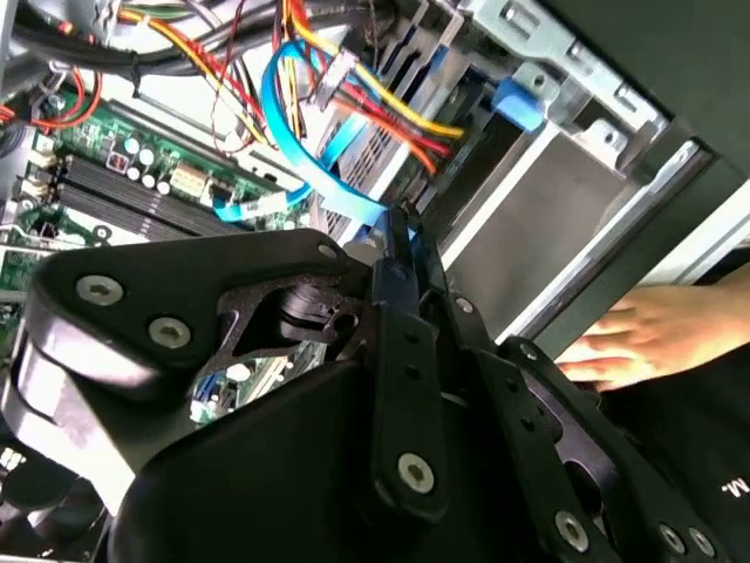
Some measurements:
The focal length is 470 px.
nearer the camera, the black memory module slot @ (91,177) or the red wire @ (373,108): The red wire
